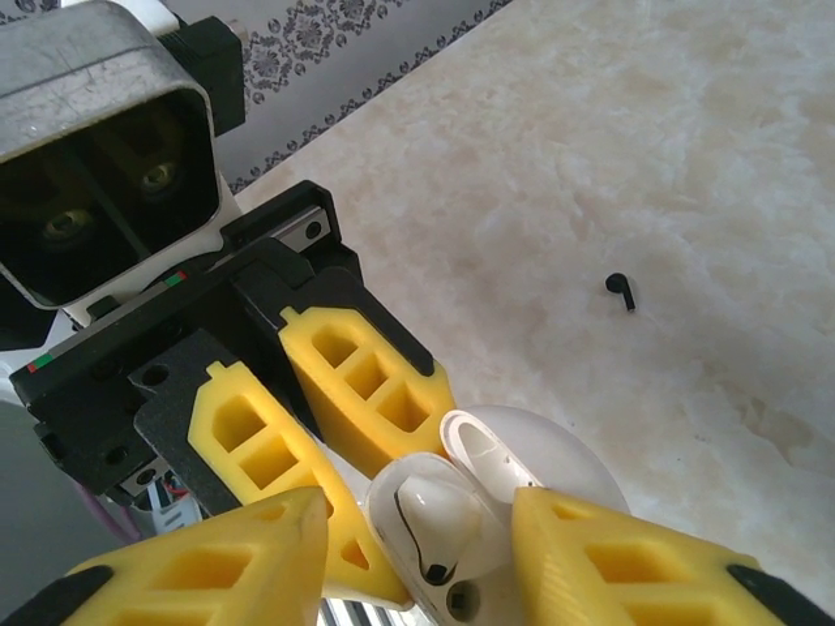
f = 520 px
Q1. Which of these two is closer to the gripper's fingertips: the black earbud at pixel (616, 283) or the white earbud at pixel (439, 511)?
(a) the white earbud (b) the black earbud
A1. a

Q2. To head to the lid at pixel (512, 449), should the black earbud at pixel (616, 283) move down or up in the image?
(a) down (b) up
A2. a

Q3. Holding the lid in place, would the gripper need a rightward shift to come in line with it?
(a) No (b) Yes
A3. b

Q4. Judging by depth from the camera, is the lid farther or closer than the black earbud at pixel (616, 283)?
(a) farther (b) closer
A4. b

